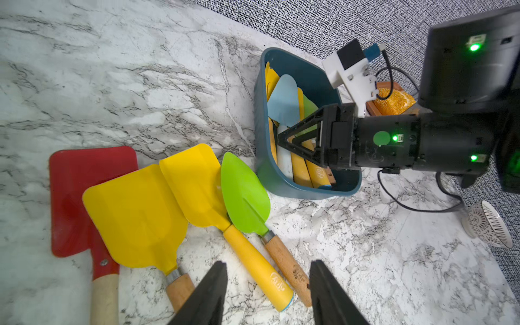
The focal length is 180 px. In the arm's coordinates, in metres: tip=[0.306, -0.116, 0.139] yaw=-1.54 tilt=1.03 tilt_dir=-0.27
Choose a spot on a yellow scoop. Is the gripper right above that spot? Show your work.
Yellow scoop: pixel (134, 211)
Spot straight below the gripper: (212, 269)
Error right in the image ≈ -0.084 m
Error up in the image ≈ 0.045 m
Image right, in the arm's axes = (cos(yaw), sin(yaw)) = (cos(-1.54), sin(-1.54)) = (0.031, -1.000)
Image up, in the arm's axes = (-sin(yaw), cos(yaw)) = (1.000, 0.031)
Move = error right · image right + error up · image up = -0.084 · (0.031, -1.000) + 0.045 · (1.000, 0.031) = (0.042, 0.085) m
New position = tip + move = (0.306, -0.116) + (0.042, 0.085) = (0.348, -0.031) m
Length of the move = √(0.042² + 0.085²) = 0.095 m
Lined up (within 0.02 m)? 0.095 ≥ 0.02, so no
